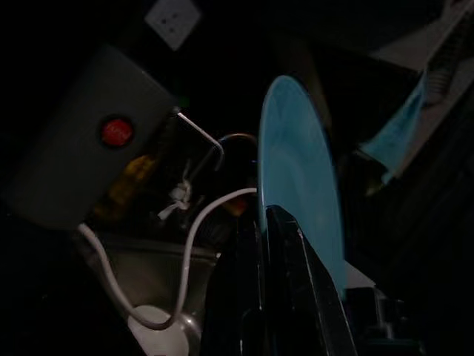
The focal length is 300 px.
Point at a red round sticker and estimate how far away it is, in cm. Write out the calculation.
Pixel: (117, 130)
Edge pixels: (101, 132), (132, 132)
Span in pixels = 132 - 101 = 31 px
True span ≈ 3.6 cm
Distance from the camera = focal length · true span / span in pixels = 300 · 3.6 / 31 = 34.8 cm
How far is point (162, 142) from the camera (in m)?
0.506
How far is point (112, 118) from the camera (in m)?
0.355
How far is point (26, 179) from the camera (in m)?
0.341
